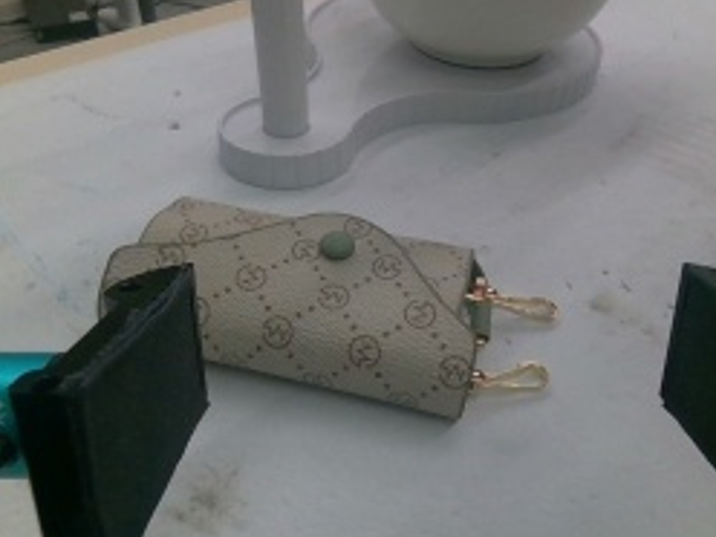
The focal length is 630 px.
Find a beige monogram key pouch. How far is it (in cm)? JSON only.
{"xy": [342, 304], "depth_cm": 17.4}
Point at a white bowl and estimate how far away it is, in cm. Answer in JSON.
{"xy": [486, 4], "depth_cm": 28.1}
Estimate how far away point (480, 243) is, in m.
0.24
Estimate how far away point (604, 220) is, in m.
0.26
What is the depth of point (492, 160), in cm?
28.8
